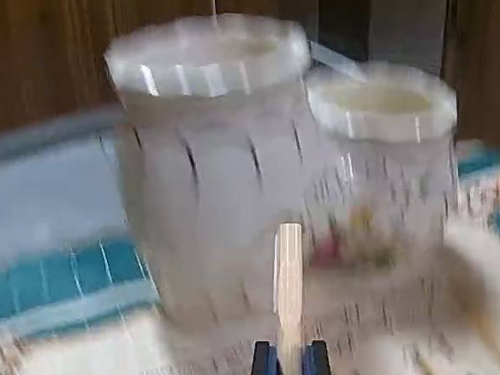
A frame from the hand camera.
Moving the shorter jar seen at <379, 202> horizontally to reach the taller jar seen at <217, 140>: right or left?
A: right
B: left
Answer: B
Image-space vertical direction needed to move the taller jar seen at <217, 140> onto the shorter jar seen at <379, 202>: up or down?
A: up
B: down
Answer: B
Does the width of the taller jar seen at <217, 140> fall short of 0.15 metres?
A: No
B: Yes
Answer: B
